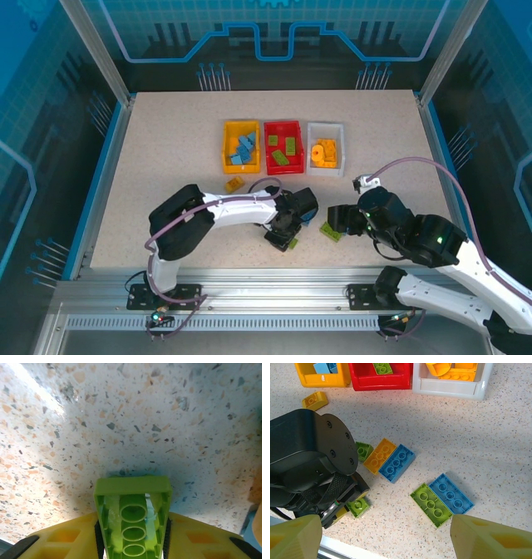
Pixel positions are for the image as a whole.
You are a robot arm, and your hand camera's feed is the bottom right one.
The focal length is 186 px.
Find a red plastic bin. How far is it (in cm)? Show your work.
Location: (379, 383)
Edge pixels: (348, 365), (412, 365)
Size in pixels = 412 - 348 = 64 px
Physical size: about 12.4 cm
Distance from the camera = focal length * physical size / size in pixels = 186 * 12.4 / 64 = 36.0 cm
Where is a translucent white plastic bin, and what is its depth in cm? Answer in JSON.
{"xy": [450, 387], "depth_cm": 31.1}
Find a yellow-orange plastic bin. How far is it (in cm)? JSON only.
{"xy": [320, 380], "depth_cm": 41.5}
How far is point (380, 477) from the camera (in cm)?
34.3
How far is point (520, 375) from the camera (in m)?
0.322
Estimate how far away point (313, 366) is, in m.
0.432
